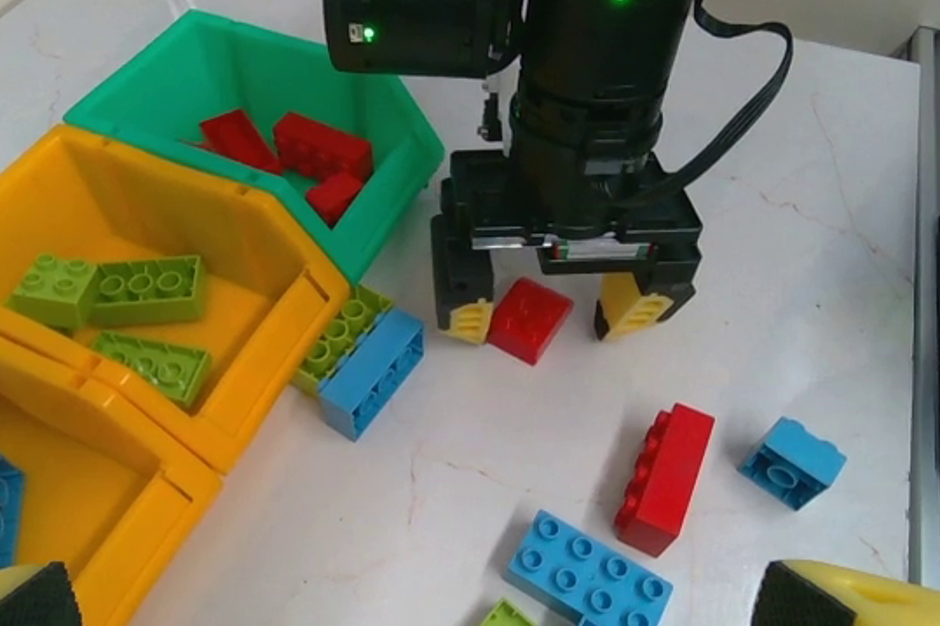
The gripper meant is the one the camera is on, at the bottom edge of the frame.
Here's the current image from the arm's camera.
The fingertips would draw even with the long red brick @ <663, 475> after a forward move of 179 mm.
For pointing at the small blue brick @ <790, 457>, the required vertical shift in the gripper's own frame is down.
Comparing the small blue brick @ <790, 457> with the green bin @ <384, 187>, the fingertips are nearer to the small blue brick.
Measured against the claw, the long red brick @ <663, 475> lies right.
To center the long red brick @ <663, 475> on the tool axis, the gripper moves 114 mm right and 112 mm down.
